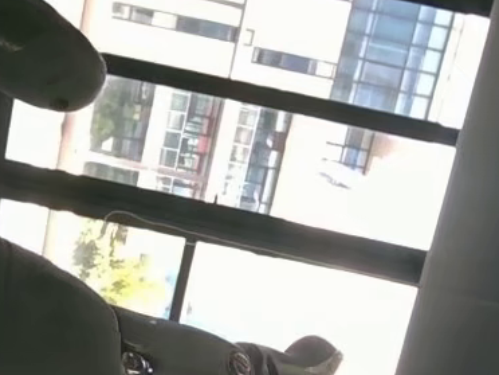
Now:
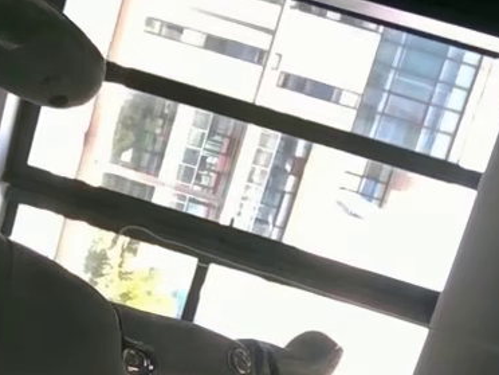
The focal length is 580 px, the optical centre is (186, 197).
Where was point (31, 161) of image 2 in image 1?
[9, 155]
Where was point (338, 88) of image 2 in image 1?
[313, 59]
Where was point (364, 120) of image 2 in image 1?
[341, 89]
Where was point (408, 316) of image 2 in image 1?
[398, 277]
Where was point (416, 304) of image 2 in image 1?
[405, 265]
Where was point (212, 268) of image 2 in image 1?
[200, 246]
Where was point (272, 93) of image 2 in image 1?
[248, 68]
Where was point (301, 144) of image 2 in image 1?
[280, 118]
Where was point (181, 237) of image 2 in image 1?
[168, 218]
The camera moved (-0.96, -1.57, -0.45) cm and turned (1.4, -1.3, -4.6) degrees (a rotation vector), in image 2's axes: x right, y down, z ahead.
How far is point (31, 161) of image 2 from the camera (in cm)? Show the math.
Same point in image 1: (9, 155)
Lens distortion: small
Corrected for the turn = (9, 155) rotated by (-1.4, 1.3, 4.6) degrees = (27, 156)
Shift in y = 156 - 161 = -5 px, too small to triangulate
Depth ≈ 243.3 cm
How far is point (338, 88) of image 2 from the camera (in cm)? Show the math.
Same point in image 1: (313, 59)
Lens distortion: small
Corrected for the turn = (313, 59) rotated by (-1.4, 1.3, 4.6) degrees = (336, 84)
Shift in y = 84 - 88 = -4 px, too small to triangulate
Depth ≈ 234.8 cm
